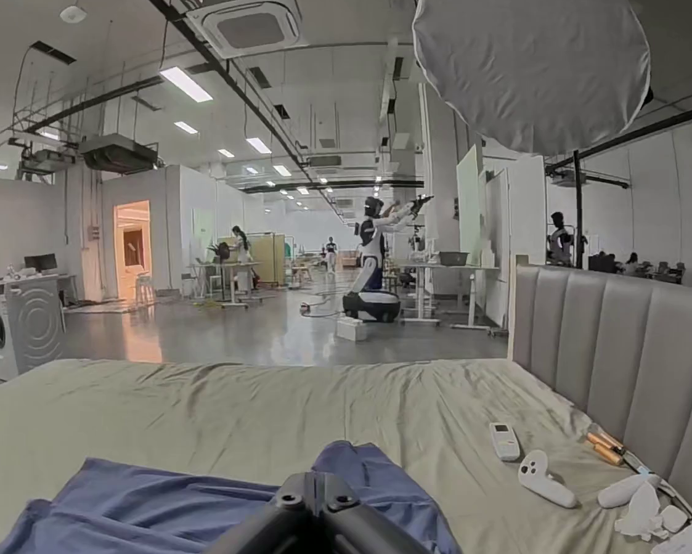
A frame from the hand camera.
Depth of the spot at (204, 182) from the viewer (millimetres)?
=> The spot at (204, 182) sits about 7640 millimetres away.
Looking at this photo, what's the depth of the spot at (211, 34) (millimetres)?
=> Its depth is about 2922 millimetres.
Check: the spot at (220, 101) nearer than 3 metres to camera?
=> no
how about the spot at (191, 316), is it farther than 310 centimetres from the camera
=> yes
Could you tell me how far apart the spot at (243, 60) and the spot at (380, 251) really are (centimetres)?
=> Approximately 536.5 centimetres.
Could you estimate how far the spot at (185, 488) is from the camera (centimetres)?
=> 46.7 centimetres from the camera.
